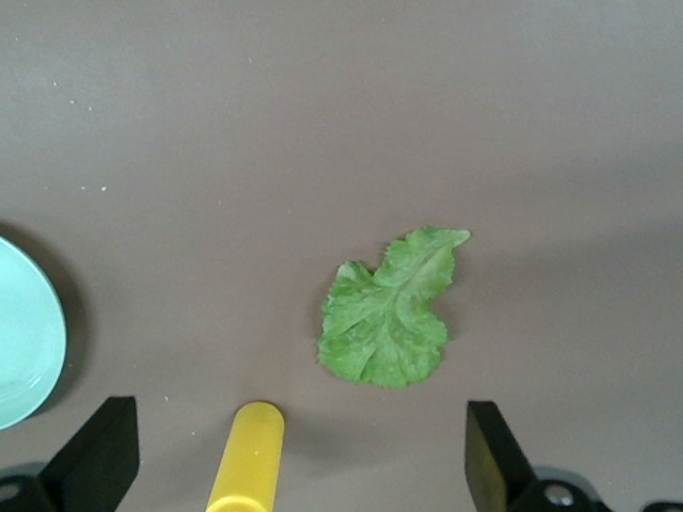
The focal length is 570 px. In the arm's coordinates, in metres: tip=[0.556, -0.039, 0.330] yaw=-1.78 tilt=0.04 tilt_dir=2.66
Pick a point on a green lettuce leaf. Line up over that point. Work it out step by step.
Green lettuce leaf: pixel (385, 338)
Going straight down, the gripper lands at: (331, 220)
Error right in the image: about 0.046 m
Error up in the image: about -0.108 m
Image right, in the arm's axes = (cos(yaw), sin(yaw)) = (cos(-1.78), sin(-1.78)) = (-0.208, -0.978)
Image up, in the arm's axes = (-sin(yaw), cos(yaw)) = (0.978, -0.208)
Move = error right * image right + error up * image up = 0.046 * (-0.208, -0.978) + (-0.108) * (0.978, -0.208) = (-0.115, -0.023) m
New position = tip + move = (0.556, -0.039) + (-0.115, -0.023) = (0.441, -0.062) m
Distance to move = sqrt((-0.115)^2 + (-0.023)^2) = 0.117 m
Lined up before the move (within 0.02 m)? 0.117 >= 0.02, so no
